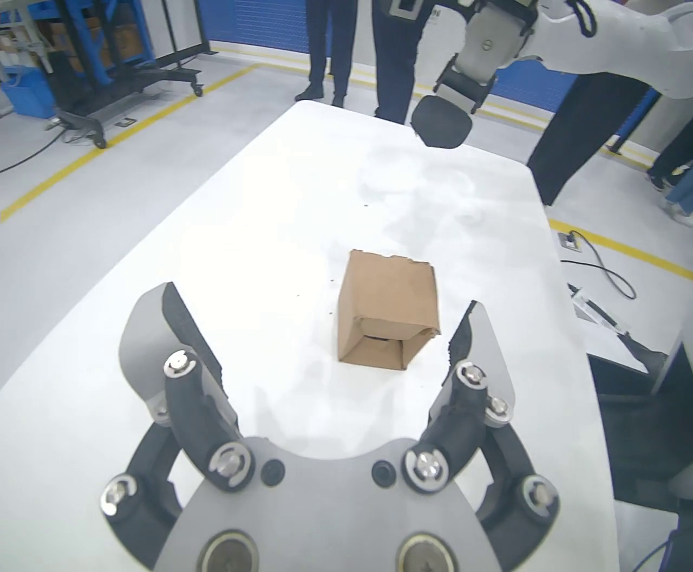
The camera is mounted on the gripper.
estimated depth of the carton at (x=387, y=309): 8.2 in
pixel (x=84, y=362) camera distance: 9.2 in
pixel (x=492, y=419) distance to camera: 3.0 in
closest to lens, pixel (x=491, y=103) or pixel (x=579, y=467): Pixel (x=579, y=467)
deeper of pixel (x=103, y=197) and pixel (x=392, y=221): Pixel (x=103, y=197)
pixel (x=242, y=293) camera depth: 11.9 in
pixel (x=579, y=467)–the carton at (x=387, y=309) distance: 10.1 in
